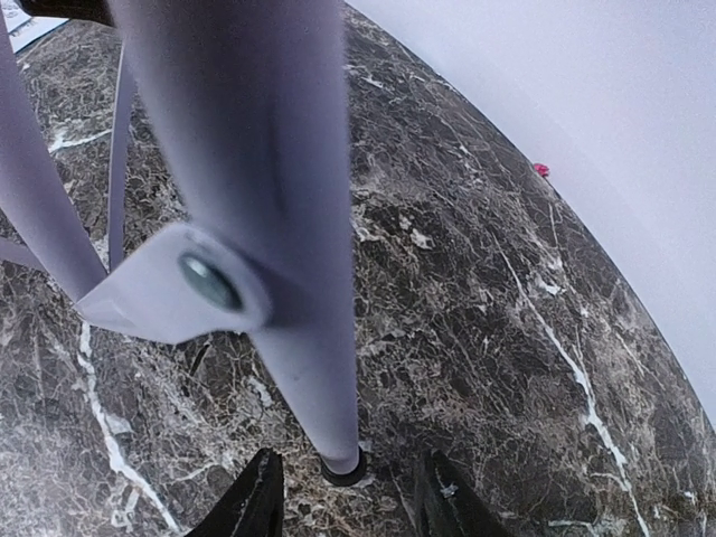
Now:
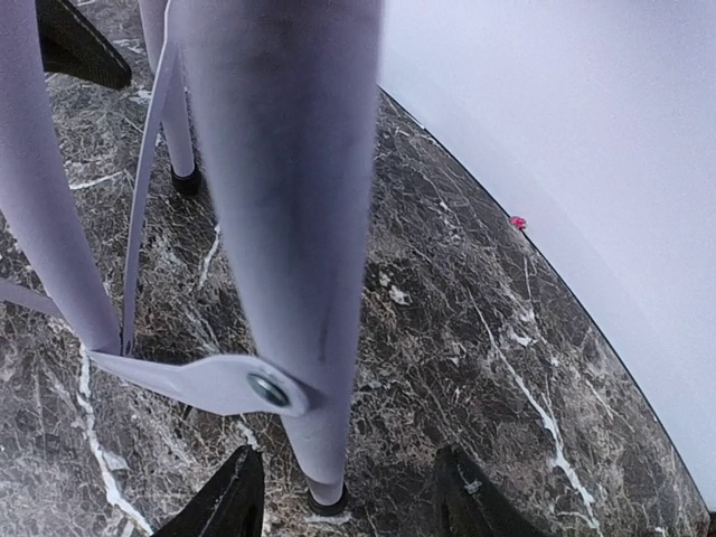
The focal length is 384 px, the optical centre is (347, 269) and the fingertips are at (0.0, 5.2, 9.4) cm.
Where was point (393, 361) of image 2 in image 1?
[417, 309]
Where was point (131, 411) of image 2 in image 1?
[135, 369]
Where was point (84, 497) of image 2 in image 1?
[86, 464]
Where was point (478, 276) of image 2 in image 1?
[502, 221]
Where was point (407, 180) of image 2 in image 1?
[425, 124]
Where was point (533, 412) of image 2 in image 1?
[564, 365]
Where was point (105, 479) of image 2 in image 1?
[108, 444]
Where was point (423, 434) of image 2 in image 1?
[451, 387]
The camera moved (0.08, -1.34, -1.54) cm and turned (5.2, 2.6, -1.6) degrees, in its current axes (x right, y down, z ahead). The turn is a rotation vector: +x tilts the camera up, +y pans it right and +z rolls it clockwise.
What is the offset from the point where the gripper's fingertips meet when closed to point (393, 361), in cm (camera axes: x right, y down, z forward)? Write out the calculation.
Match in image 1: (417, 309)
Lens distortion: too large to triangulate
Estimated depth ≈ 22.4 cm
Right of the camera = (x − centre x) × depth / focal length = (393 − 347) × 22.4 / 384 = 2.7 cm
Down from the camera = (y − centre y) × depth / focal length = (361 − 269) × 22.4 / 384 = 5.4 cm
From the fingertips = (right, down, depth) − fingertips = (2.7, 5.4, 22.4) − (0.0, 5.2, 9.4) = (2.7, 0.2, 13.0) cm
If I closed now, would that point be between the fingertips? no
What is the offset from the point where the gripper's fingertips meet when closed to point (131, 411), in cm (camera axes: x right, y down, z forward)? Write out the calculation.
Match in image 1: (135, 369)
Lens distortion: too large to triangulate
Estimated depth ≈ 15.8 cm
Right of the camera ≈ -10.5 cm
Down from the camera ≈ 6.9 cm
From the fingertips = (right, down, depth) − fingertips = (-10.5, 6.9, 15.8) − (0.0, 5.2, 9.4) = (-10.5, 1.7, 6.4) cm
If I closed now, would that point be between the fingertips? no
